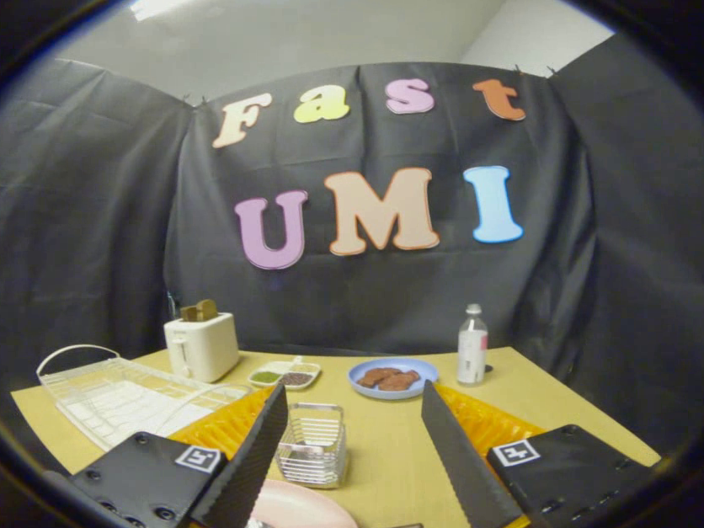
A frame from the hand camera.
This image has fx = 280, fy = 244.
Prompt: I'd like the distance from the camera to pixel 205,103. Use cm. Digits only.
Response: 111.5

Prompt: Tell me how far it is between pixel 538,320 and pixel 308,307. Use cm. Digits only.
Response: 79.4

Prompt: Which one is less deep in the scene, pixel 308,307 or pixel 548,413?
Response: pixel 548,413

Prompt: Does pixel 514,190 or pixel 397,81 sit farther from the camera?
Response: pixel 397,81

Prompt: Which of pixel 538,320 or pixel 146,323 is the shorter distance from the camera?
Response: pixel 538,320

